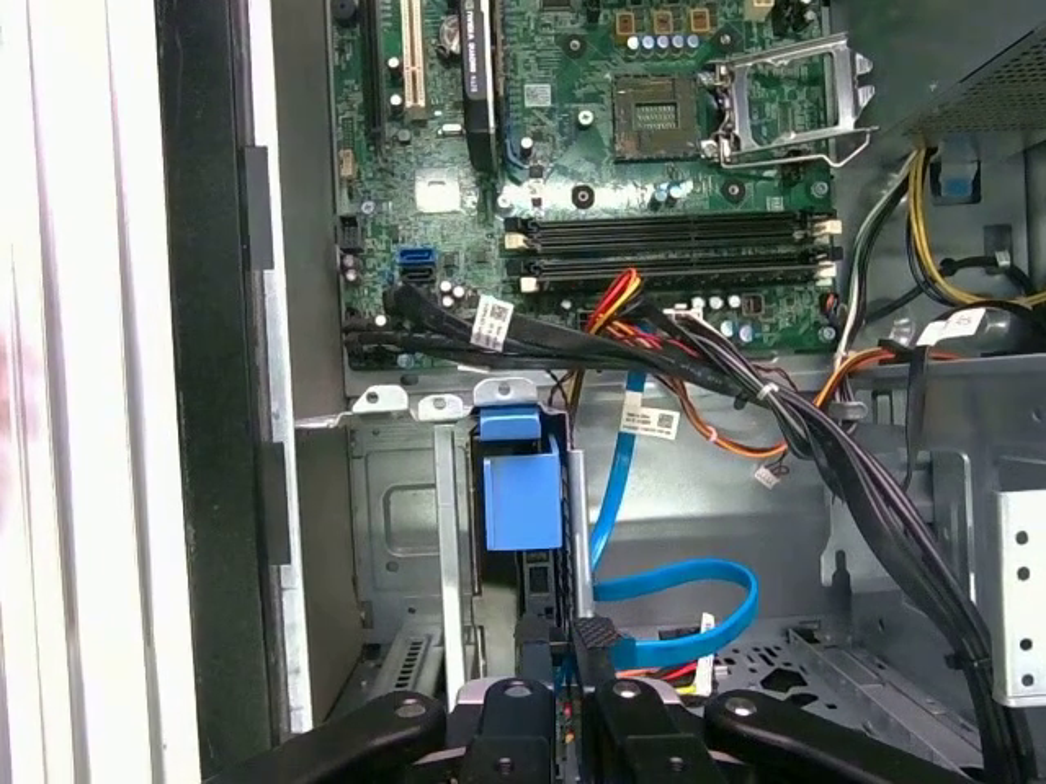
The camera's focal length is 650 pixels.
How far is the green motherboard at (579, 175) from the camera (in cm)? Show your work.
Physical size ≈ 24.1 cm
Opposite edges: (337, 175), (829, 175)
Apparent size = 829 - 337 = 492 px
Distance = focal length · physical size / apparent size = 650 · 24.1 / 492 = 31.8 cm
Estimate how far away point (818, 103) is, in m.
0.32
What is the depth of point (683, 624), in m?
0.34
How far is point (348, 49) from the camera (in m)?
0.31
